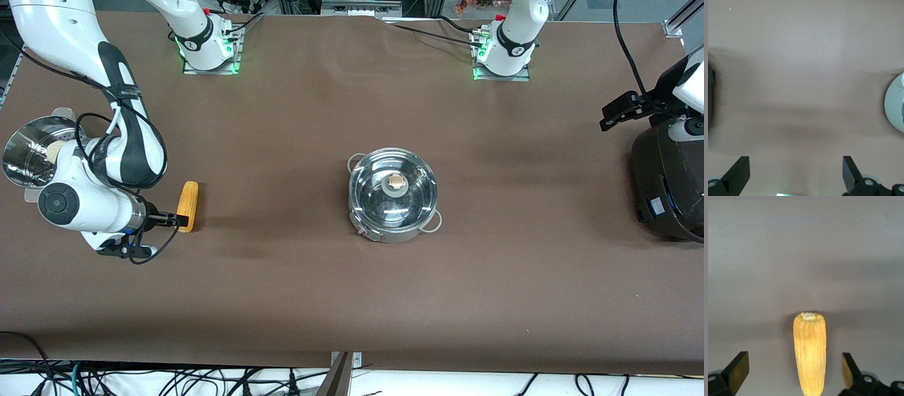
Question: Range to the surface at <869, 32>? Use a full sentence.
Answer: In camera coordinates, the surface at <869, 32> has a depth of 55.8 cm.

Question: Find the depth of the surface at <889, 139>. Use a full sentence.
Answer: The surface at <889, 139> sits 61.7 cm from the camera.

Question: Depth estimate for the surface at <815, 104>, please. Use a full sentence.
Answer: The surface at <815, 104> lies at roughly 60.3 cm from the camera.

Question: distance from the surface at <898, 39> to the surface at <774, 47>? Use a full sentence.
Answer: A straight line from the surface at <898, 39> to the surface at <774, 47> would be 44.7 cm long.

